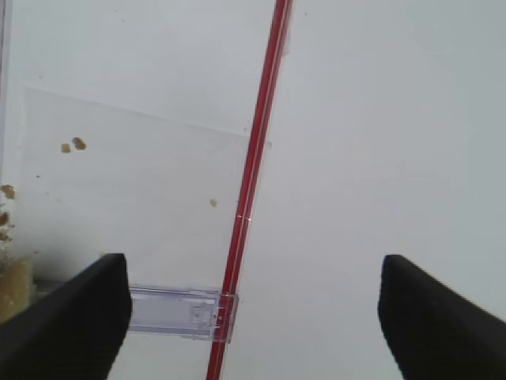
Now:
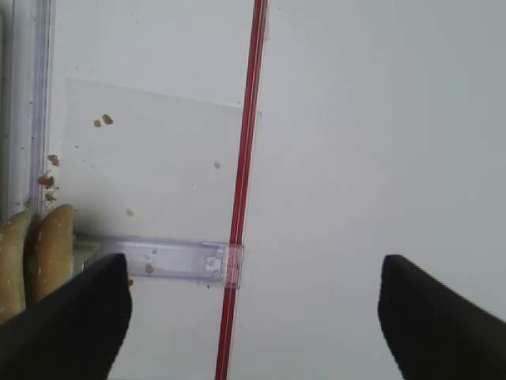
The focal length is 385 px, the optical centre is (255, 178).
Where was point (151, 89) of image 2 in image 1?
[136, 109]
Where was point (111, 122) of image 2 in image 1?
[83, 147]
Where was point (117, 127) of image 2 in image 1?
[90, 154]
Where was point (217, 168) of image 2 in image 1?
[213, 206]
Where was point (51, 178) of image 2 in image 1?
[5, 214]
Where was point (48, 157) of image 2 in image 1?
[1, 188]
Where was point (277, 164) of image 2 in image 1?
[284, 204]
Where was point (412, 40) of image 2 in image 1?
[454, 68]
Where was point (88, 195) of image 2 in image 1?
[51, 235]
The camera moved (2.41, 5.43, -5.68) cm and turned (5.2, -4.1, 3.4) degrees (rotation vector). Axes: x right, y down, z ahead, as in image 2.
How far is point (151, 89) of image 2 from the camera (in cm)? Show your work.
In image 1: (136, 109)
Lens distortion: small
With the camera's turn undone = (136, 109) rotated by (-5.2, 4.1, -3.4) degrees = (164, 152)
Shift in y = 152 - 89 = 63 px
Pixels from centre = 152 - 178 = -26 px
Depth = (focal length * move down - pixels from centre * move ahead) / shift = (385 * 5.43 - (-26) * (-5.68)) / 63 = (2090.55 - 147.68) / 63 = 1942.87 / 63 = 30.8 cm
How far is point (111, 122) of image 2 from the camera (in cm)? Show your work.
In image 1: (83, 147)
Lens distortion: small
With the camera's turn undone = (83, 147) rotated by (-5.2, 4.1, -3.4) degrees = (115, 192)
Shift in y = 192 - 122 = 70 px
Pixels from centre = 192 - 178 = 14 px
Depth = (focal length * move down - pixels from centre * move ahead) / shift = (385 * 5.43 - 14 * (-5.68)) / 70 = (2090.55 - (-79.52)) / 70 = 2170.07 / 70 = 31.0 cm
